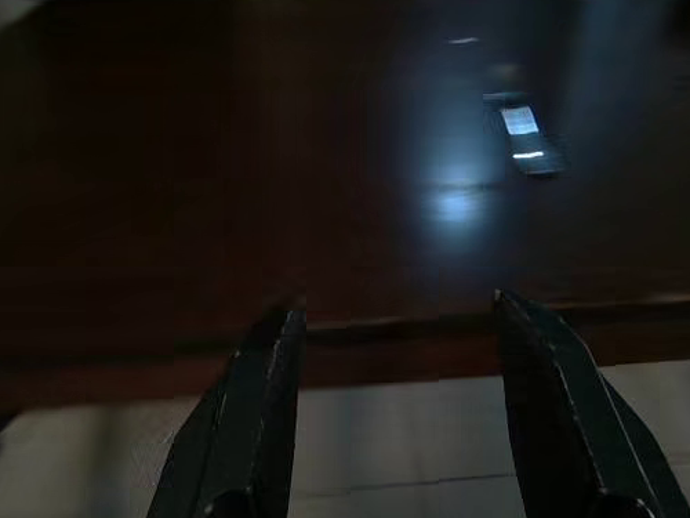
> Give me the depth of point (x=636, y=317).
I'd estimate 262 mm.
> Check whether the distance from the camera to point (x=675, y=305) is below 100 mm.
No.
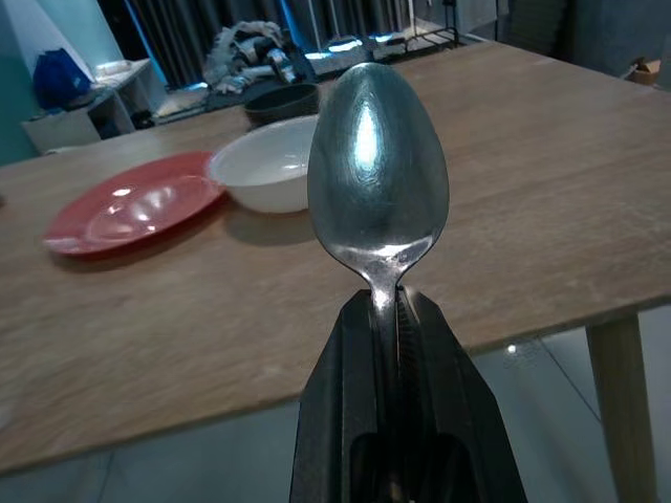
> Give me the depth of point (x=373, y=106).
I'd estimate 125 mm.
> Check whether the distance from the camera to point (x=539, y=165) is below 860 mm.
Yes.
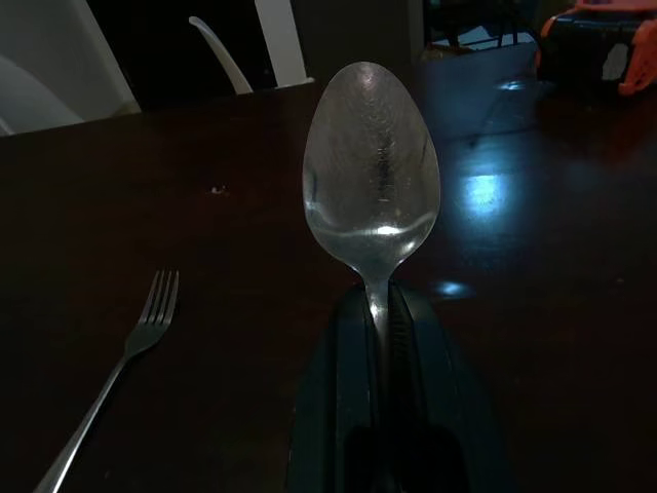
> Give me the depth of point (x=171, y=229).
I'd estimate 317 mm.
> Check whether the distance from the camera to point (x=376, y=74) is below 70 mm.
No.
